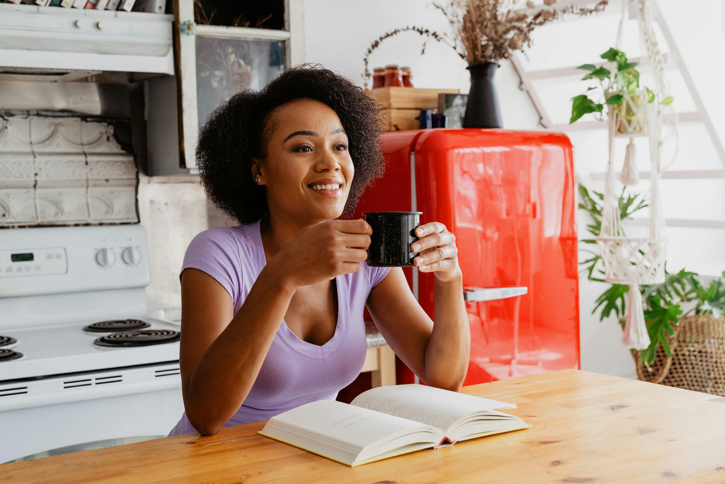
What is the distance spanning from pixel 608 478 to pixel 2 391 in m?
1.45

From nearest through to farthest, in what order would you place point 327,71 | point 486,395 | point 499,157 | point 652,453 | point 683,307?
point 652,453
point 486,395
point 327,71
point 499,157
point 683,307

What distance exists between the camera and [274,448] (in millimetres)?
978

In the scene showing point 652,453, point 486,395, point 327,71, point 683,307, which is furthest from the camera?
point 683,307

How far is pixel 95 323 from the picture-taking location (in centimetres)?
230

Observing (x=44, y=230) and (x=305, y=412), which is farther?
(x=44, y=230)

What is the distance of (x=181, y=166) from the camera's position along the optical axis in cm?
220

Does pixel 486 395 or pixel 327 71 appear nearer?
pixel 486 395

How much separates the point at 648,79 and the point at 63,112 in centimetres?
212

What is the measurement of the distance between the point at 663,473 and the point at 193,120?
5.67 ft

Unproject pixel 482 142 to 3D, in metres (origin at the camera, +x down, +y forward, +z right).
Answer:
(-0.32, 2.22, 0.38)

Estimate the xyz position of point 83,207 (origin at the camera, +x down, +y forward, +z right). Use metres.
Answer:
(-0.12, 2.39, -0.95)

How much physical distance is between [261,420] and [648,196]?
9.19 feet

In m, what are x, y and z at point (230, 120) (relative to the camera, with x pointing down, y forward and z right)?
(-0.27, 1.56, -0.29)

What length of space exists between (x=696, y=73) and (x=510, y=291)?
1.50m

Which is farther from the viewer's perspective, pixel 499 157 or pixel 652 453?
pixel 499 157

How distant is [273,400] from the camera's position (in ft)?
4.48

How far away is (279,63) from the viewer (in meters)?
2.32

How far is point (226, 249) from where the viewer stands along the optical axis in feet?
4.47

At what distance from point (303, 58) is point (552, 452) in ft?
5.60

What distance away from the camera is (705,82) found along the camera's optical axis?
9.80 ft

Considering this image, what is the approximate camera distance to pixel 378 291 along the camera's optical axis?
5.21ft

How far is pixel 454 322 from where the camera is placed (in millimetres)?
1376
